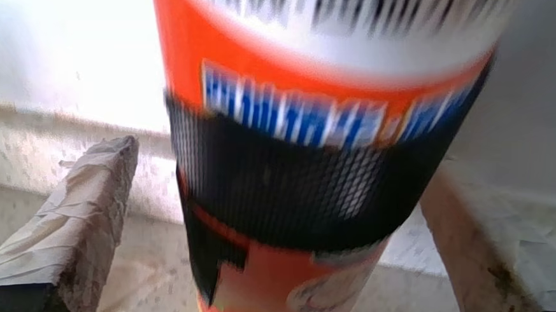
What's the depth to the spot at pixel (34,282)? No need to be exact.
8 cm

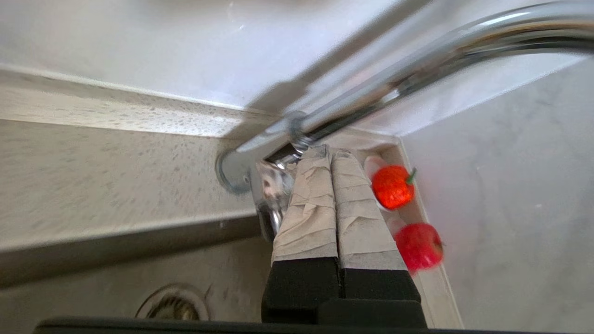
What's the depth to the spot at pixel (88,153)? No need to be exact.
22 cm

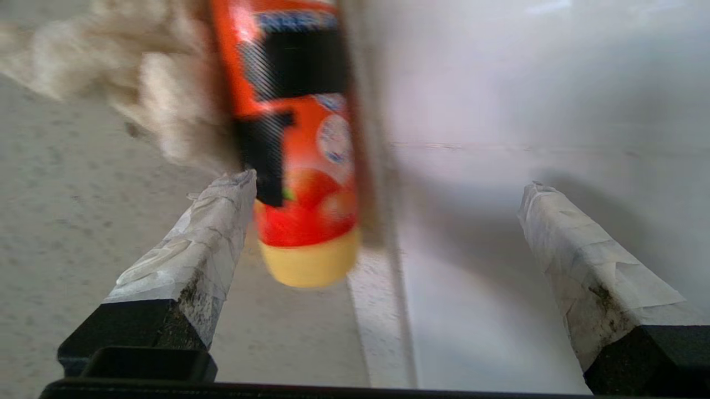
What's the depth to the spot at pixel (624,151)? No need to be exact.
13 cm

